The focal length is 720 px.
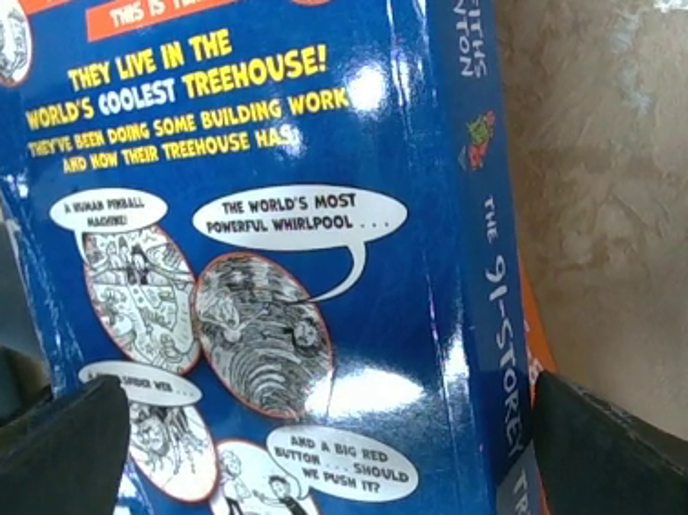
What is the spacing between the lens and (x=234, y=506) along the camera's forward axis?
173 mm

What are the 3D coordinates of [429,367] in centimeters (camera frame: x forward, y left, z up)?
(13.1, -1.6, -2.0)

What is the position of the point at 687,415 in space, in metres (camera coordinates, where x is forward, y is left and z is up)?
(0.175, -0.084, -0.039)

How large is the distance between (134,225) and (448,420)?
0.08m

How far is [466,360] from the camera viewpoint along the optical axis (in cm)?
12.6

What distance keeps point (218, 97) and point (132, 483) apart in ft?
0.38

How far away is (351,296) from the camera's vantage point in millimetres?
136

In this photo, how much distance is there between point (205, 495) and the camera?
0.18m

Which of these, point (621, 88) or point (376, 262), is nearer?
point (376, 262)

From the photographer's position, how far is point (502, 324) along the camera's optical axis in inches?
5.29

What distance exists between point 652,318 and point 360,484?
8.2cm

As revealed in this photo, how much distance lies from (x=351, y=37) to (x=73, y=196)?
0.09 metres

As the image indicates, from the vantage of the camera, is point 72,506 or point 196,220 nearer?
point 72,506

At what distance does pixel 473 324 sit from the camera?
0.12m

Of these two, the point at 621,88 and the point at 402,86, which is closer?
the point at 402,86

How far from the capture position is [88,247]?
17.5 centimetres

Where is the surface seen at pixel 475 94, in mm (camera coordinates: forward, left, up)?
(125, -22, 28)

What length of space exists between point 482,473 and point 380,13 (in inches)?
3.24

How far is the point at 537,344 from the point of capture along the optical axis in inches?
7.12

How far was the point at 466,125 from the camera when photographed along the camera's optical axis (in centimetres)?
12.3
